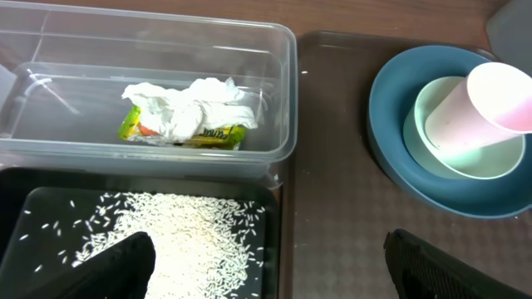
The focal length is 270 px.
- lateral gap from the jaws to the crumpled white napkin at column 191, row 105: 78 mm to the left
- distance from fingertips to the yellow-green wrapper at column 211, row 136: 197 mm
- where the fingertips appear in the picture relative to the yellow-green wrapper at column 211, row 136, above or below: below
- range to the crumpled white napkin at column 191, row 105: 276 mm
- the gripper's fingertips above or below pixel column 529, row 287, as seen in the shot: above
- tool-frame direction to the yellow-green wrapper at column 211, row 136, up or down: down
